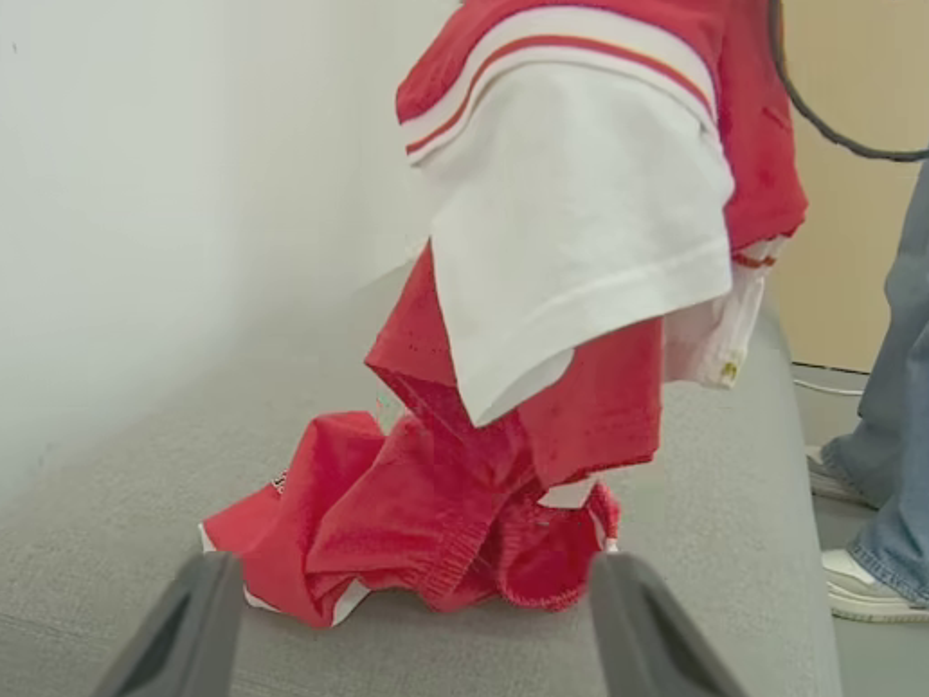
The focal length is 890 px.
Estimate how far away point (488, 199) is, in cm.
29.3
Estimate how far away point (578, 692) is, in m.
0.453
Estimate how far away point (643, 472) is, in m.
0.647
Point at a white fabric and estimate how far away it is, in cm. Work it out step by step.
Position in the image: (582, 175)
Endpoints: (435, 278), (715, 134)
Size in the image = √((715 − 435)² + (278 − 134)²) = 315 px
True size ≈ 10.0 cm
Distance from the camera = focal length × true size / size in the image = 890 × 10.0 / 315 = 28.3 cm
